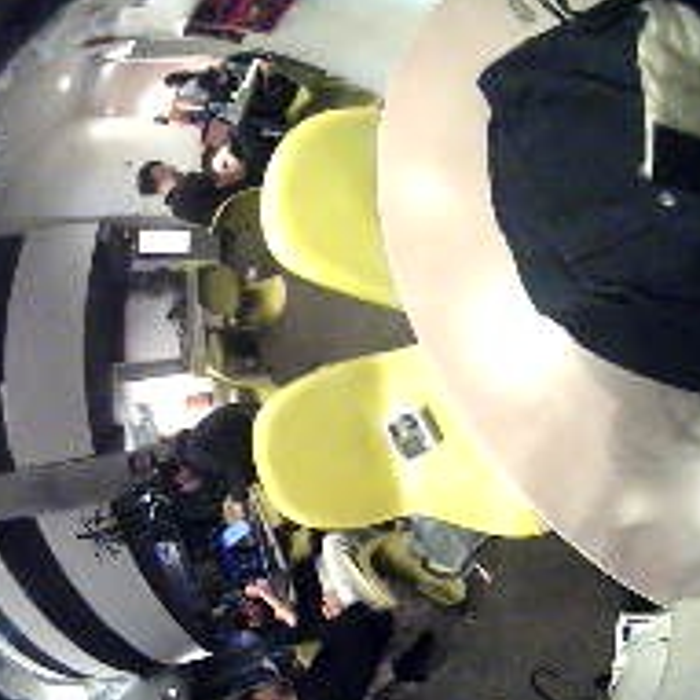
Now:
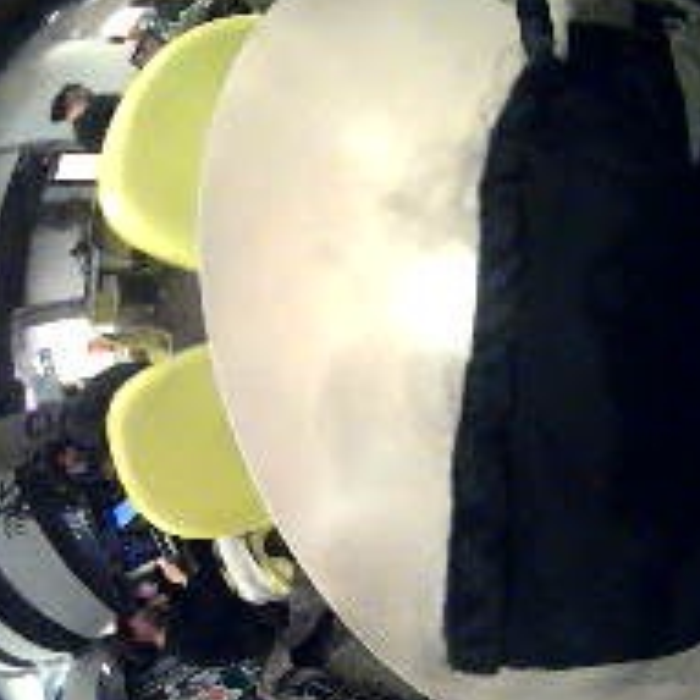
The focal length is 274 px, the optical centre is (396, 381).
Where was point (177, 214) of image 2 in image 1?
[341, 258]
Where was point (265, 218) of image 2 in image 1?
[447, 246]
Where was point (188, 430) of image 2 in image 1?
[325, 434]
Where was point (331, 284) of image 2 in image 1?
[488, 265]
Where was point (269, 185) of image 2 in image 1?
[445, 231]
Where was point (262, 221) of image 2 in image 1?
[445, 248]
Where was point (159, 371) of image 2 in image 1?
[305, 384]
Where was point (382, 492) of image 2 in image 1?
[523, 344]
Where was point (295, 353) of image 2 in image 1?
[473, 298]
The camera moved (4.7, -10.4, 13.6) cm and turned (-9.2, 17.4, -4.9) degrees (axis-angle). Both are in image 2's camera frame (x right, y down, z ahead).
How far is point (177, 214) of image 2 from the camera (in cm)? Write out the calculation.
Match in image 1: (341, 258)
Lens distortion: too large to triangulate
Estimated depth ≈ 22.2 cm
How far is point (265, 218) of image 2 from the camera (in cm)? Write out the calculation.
Match in image 1: (447, 246)
Lens distortion: too large to triangulate
Estimated depth ≈ 10.4 cm
